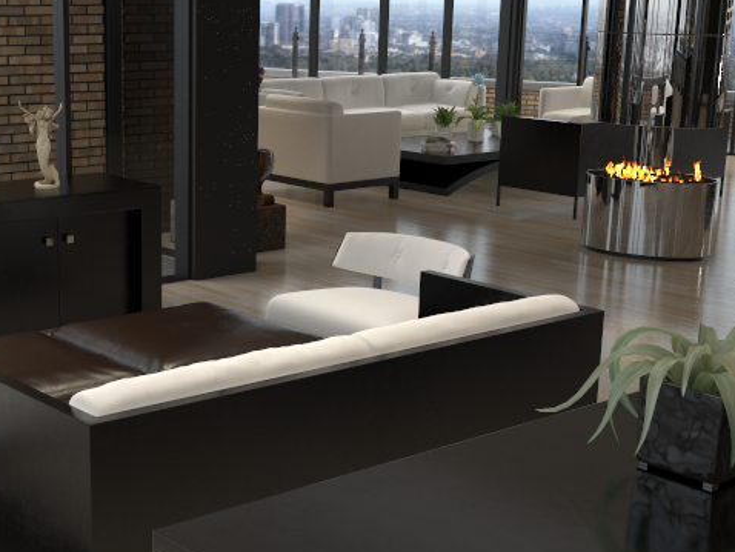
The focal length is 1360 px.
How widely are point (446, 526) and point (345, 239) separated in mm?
4476

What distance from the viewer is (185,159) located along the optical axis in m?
8.20

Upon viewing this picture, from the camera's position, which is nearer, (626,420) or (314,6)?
(626,420)

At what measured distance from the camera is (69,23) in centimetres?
752

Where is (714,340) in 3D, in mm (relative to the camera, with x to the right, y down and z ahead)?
(543, 104, 2207)

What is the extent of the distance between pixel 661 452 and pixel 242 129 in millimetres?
6436

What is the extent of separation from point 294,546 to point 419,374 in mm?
2255

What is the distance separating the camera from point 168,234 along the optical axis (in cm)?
824

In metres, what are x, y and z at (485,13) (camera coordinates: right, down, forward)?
(1.31, -2.97, 15.72)

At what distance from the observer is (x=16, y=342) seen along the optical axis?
499 cm

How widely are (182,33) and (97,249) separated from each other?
1.67m

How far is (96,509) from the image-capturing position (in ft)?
10.9

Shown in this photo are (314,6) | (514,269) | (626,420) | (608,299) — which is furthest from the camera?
(314,6)

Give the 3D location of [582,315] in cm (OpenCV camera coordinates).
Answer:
(70, 13, 457)

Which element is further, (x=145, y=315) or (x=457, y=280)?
(x=145, y=315)

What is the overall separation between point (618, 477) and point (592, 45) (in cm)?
1407

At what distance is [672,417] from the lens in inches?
84.5

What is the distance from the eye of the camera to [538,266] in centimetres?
907

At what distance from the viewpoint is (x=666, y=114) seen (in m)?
9.16

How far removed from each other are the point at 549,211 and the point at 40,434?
8.22m

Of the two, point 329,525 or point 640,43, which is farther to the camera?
point 640,43

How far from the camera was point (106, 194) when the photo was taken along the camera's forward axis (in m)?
6.95

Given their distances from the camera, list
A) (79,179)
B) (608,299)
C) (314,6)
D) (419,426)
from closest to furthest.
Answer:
(419,426)
(79,179)
(608,299)
(314,6)
